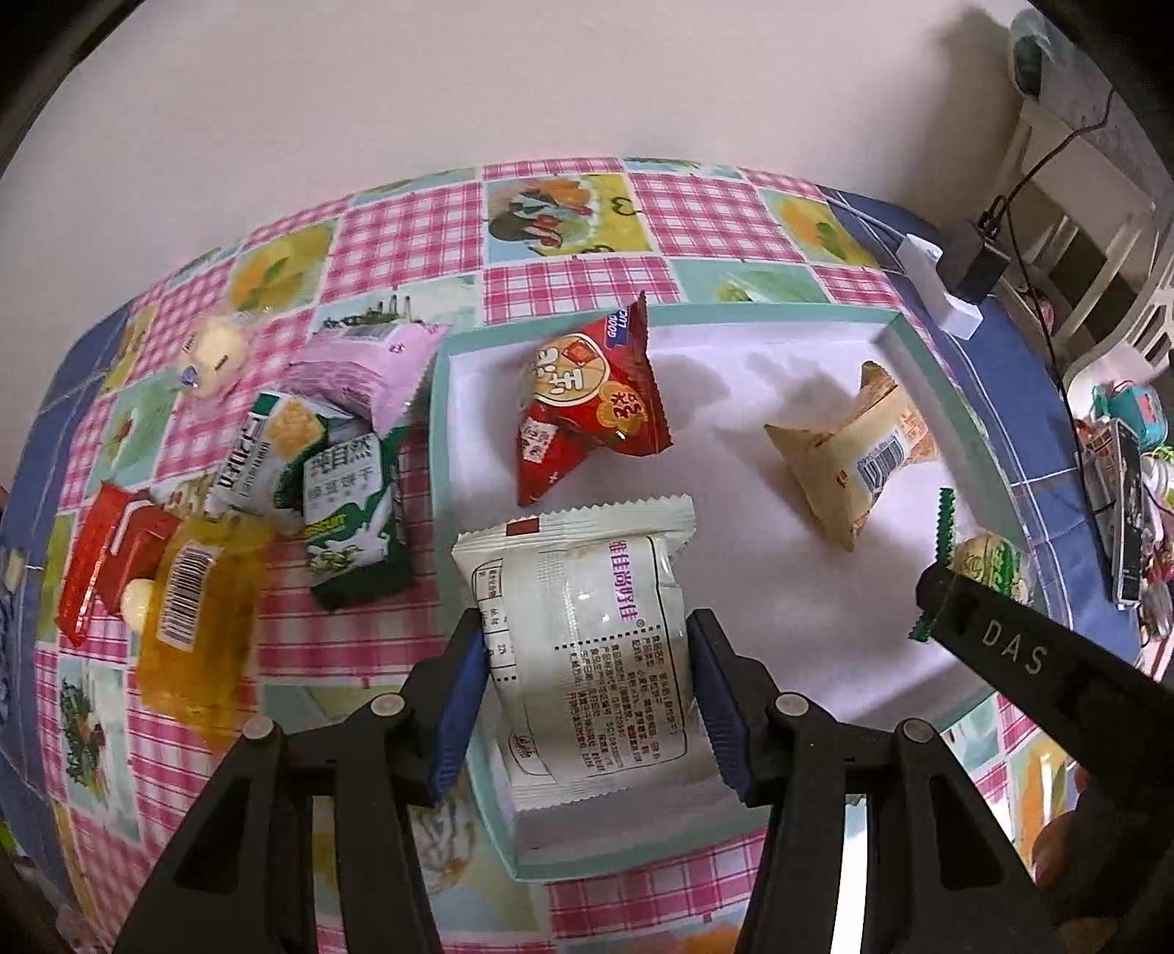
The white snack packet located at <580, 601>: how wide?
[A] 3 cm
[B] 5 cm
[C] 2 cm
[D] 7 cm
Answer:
B
